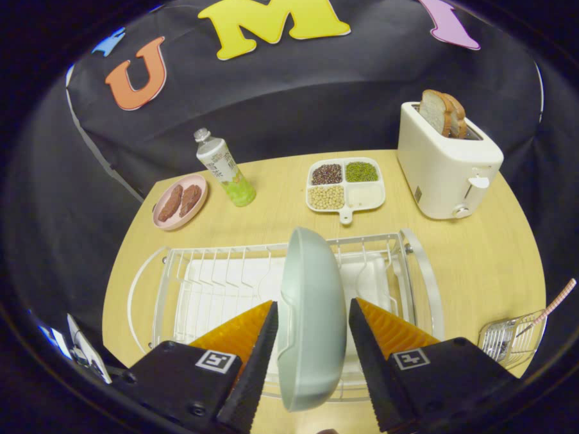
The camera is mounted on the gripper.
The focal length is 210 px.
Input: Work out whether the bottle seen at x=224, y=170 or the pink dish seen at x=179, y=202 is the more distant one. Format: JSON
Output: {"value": "pink dish"}
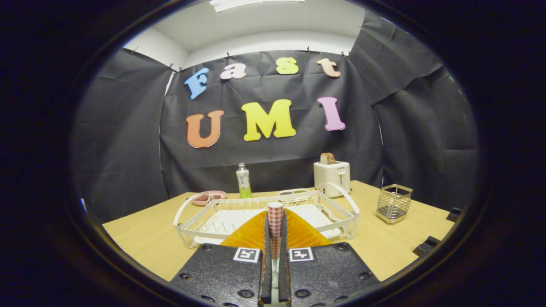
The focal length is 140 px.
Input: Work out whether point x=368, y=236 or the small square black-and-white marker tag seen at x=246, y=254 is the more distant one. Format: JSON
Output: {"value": "point x=368, y=236"}
